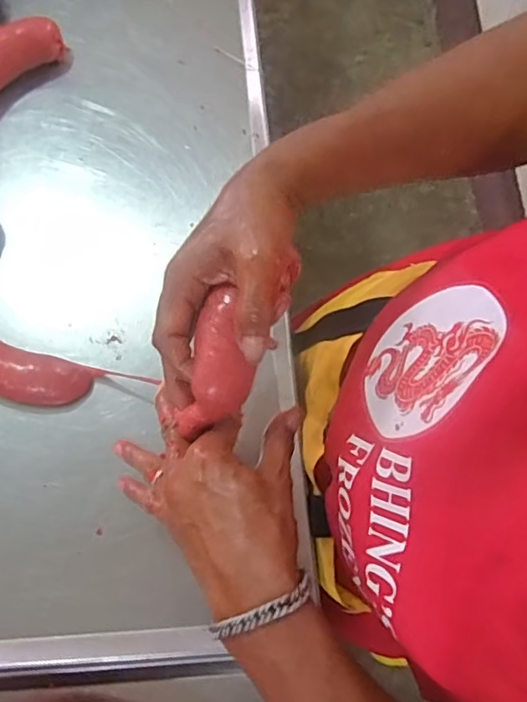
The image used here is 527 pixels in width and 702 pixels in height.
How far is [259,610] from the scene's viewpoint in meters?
0.286

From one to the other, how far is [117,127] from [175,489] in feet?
1.299

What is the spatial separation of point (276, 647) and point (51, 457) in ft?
0.864

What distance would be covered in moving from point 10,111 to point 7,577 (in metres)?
0.452

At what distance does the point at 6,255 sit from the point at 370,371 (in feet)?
1.225

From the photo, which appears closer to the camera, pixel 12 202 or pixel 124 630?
pixel 124 630

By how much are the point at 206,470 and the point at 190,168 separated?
1.118 feet

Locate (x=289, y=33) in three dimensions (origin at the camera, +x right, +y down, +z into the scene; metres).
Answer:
(0.064, -0.902, 1.614)

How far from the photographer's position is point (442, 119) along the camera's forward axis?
345mm

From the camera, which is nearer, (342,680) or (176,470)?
(342,680)

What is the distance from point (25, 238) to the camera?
20.60 inches

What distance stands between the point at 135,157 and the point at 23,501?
13.59 inches

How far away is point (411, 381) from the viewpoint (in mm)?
307

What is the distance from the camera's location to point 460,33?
1713 millimetres

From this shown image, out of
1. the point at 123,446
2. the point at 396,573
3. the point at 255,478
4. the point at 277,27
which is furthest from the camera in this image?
the point at 277,27

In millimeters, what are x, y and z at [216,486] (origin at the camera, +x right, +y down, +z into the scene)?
(-29, 80, 318)

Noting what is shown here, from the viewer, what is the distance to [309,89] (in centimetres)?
161.2

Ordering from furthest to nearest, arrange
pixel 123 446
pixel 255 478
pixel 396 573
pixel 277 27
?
1. pixel 277 27
2. pixel 123 446
3. pixel 255 478
4. pixel 396 573

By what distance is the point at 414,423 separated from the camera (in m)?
0.278

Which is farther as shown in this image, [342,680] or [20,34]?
[20,34]

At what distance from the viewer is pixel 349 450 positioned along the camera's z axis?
1.056 ft

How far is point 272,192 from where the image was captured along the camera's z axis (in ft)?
1.099

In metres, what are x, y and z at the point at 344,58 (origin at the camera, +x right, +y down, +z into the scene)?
(0.217, -0.823, 1.618)
